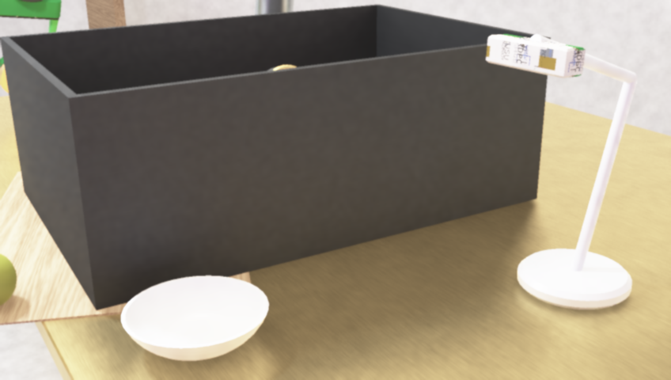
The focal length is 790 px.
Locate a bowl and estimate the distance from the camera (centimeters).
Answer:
(195, 317), 77.5 centimeters

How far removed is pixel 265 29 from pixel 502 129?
16.74 inches

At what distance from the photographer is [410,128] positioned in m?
0.928

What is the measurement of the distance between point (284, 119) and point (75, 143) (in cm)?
21.8

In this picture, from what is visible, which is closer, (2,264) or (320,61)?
(2,264)

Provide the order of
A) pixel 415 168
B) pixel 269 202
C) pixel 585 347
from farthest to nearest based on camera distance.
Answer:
pixel 415 168
pixel 269 202
pixel 585 347

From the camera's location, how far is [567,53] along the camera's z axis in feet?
2.161

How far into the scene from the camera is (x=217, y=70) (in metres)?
1.202

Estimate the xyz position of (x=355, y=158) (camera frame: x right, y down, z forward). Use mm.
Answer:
(23, -36, 901)

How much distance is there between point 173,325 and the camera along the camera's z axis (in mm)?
762

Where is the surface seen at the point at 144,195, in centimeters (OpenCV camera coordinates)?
(-19.1, 0.6, 78.4)

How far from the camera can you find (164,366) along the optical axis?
702 millimetres

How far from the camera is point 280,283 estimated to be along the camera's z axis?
2.794 feet

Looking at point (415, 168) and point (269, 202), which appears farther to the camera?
point (415, 168)

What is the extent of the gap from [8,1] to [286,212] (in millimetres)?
853

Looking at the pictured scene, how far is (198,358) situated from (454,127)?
444mm

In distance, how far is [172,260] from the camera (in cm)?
82.2

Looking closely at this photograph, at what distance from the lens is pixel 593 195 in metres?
0.820
